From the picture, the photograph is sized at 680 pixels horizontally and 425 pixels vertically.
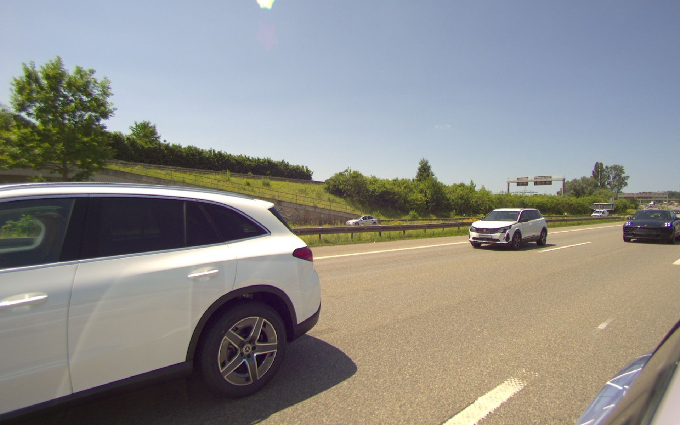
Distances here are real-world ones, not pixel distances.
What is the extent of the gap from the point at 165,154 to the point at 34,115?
38.9 metres

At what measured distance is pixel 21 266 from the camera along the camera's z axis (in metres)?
2.06

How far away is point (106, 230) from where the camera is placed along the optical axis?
230 centimetres

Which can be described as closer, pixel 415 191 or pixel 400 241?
pixel 400 241

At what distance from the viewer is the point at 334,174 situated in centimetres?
5363

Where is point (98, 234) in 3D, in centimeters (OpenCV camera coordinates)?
(-161, 17, 238)

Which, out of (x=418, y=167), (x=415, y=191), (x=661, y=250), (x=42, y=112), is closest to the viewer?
(x=661, y=250)

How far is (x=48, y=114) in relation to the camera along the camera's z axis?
16.4m

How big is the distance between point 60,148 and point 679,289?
2038 centimetres

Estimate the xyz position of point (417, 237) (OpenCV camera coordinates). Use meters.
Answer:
(4.45, 1.51, 19.11)

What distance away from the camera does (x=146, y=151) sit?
5129 centimetres

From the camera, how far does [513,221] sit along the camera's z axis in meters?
16.2

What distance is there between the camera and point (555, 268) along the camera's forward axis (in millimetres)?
8960

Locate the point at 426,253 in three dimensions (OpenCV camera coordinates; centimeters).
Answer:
(316, 149, 1221)

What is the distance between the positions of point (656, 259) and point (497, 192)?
63712mm

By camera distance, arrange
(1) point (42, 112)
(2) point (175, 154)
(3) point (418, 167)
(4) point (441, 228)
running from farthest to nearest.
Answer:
(3) point (418, 167)
(2) point (175, 154)
(4) point (441, 228)
(1) point (42, 112)

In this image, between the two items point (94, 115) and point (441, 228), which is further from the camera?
point (441, 228)

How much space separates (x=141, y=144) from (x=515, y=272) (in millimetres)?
54340

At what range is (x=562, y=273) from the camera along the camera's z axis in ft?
27.0

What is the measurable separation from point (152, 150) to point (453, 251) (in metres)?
51.4

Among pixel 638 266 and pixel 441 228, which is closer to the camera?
pixel 638 266

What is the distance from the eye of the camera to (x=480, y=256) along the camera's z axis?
1136 cm

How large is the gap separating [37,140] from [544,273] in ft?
64.5
